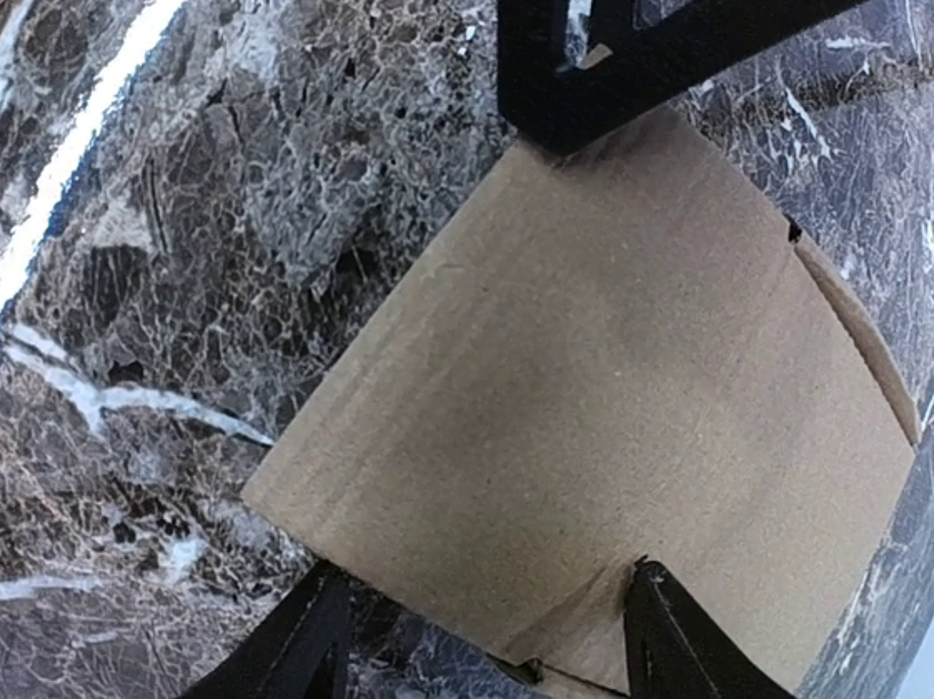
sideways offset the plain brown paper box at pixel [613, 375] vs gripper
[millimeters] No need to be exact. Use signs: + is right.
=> +21
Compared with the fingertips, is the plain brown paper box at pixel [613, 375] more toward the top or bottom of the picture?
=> top
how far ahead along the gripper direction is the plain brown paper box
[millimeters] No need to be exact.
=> 19
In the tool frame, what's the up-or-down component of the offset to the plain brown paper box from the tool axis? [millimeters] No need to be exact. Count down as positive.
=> -34
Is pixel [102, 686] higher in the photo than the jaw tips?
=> no
